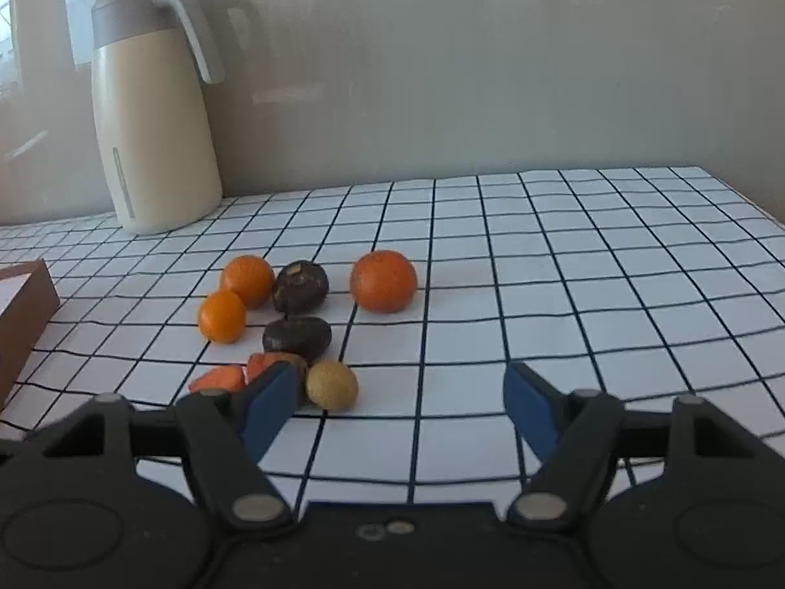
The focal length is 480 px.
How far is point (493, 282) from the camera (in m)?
0.33
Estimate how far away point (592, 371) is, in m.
0.24
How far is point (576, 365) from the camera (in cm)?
24.3
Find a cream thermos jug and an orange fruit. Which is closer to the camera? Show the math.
Cream thermos jug: pixel (149, 110), depth ≈ 43.3 cm
Orange fruit: pixel (382, 279), depth ≈ 29.6 cm
Comparison: 29.6 < 43.3
Closer to the camera: orange fruit
